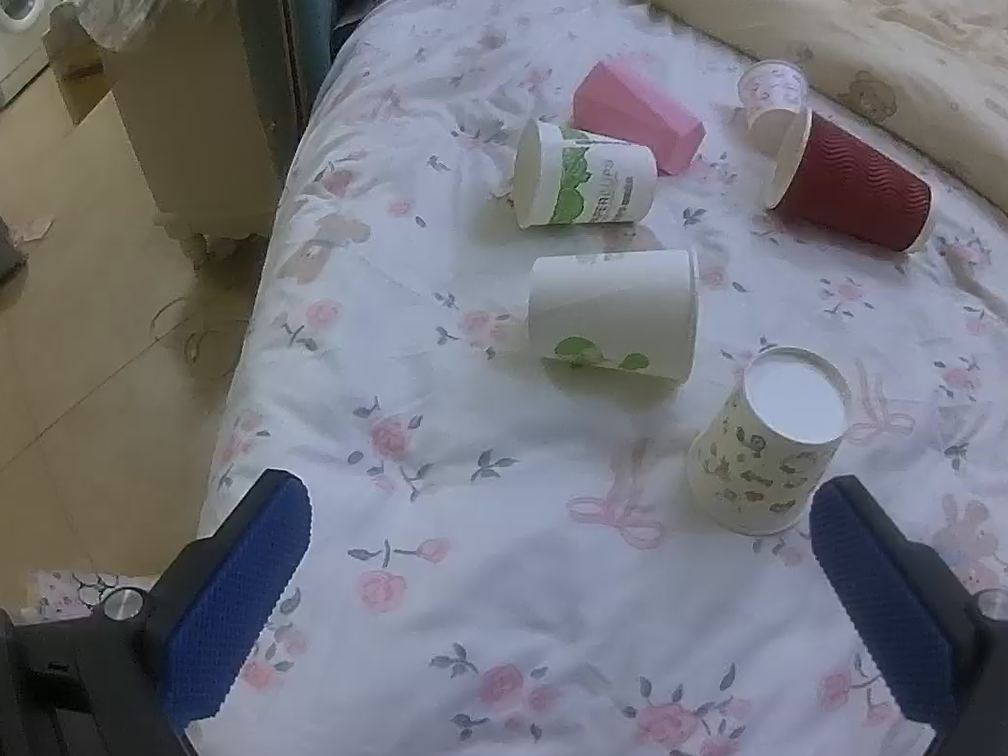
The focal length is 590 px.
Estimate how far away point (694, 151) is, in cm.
46.5
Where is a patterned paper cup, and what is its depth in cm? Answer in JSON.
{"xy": [759, 461], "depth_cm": 23.9}
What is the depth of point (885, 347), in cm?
35.3
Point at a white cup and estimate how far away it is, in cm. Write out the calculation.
Pixel: (621, 310)
Edges: (528, 304), (696, 316)
Span in the image = √((696 - 528)² + (316 - 304)²) = 168 px
Physical span ≈ 8.2 cm
Depth = focal length × physical span / span in the image = 590 × 8.2 / 168 = 28.8 cm
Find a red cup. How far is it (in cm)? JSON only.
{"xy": [829, 179], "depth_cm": 39.5}
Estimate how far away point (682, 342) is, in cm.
27.7
